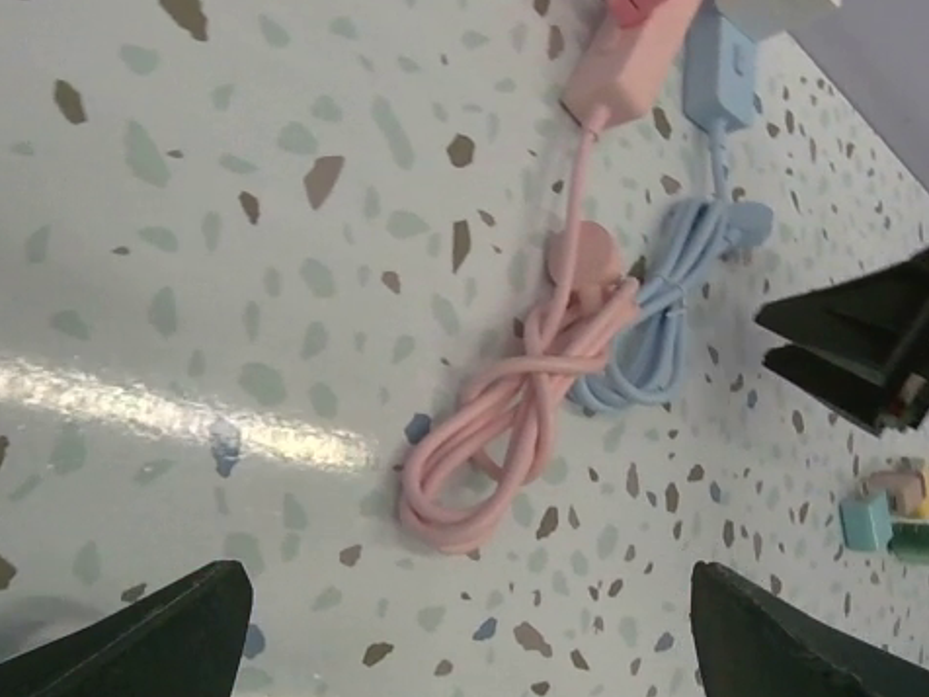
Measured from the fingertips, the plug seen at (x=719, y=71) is 0.438 m away.
